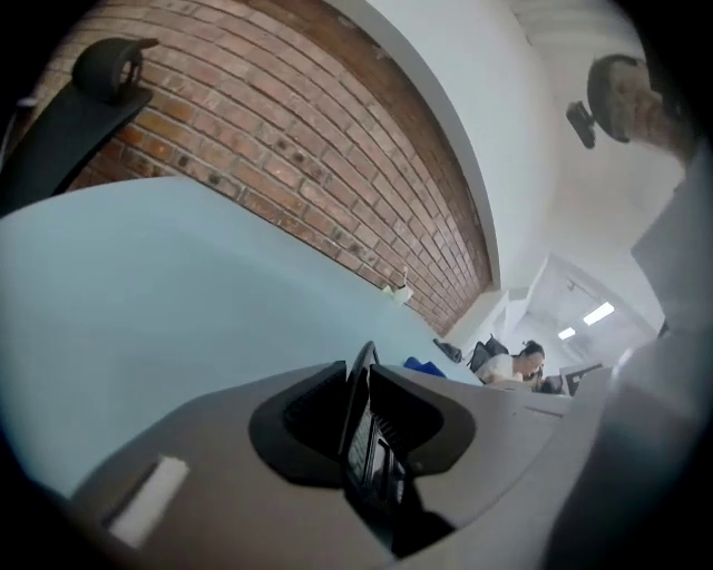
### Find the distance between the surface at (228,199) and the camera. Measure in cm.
~38.2cm

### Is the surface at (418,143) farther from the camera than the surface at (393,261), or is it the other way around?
The surface at (393,261)

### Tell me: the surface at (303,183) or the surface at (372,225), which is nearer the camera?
The surface at (303,183)

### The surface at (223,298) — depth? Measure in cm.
~15.6cm

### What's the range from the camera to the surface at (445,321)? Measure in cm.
~142.6cm

